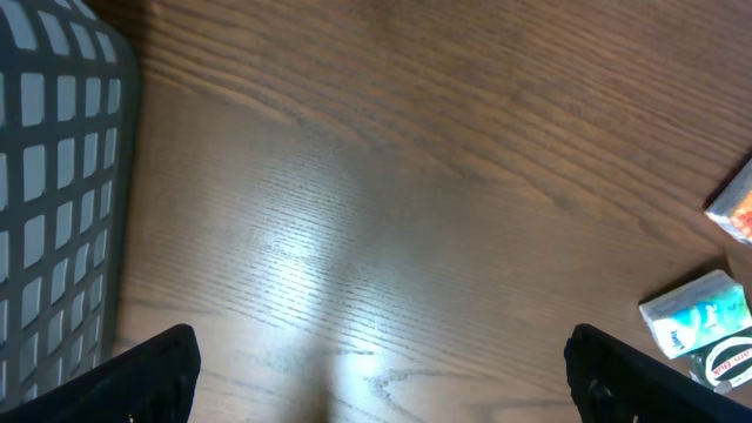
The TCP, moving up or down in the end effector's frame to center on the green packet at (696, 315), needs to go 15 centimeters down.
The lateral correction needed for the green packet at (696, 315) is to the right.
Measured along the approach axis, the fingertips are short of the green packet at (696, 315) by 18 centimeters.
